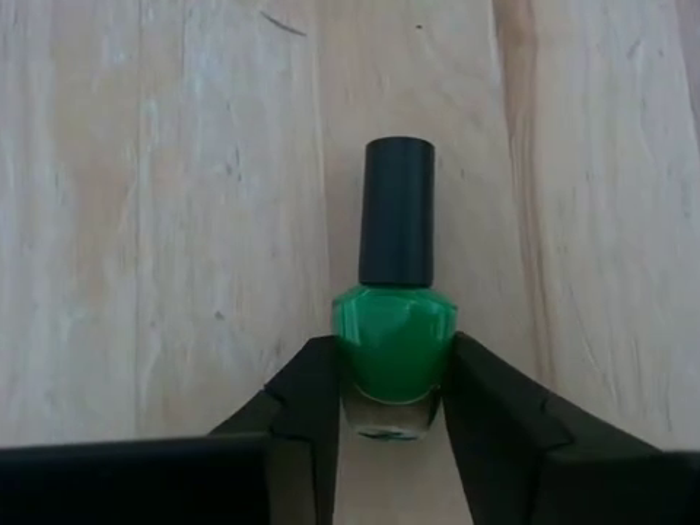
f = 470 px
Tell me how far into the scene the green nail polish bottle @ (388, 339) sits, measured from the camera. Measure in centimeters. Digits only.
8.5
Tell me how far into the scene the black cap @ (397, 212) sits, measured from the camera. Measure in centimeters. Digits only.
8.8
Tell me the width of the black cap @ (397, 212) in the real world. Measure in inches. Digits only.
0.5
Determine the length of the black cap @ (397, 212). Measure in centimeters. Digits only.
2.9
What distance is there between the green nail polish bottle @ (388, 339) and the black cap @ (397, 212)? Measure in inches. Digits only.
0.9
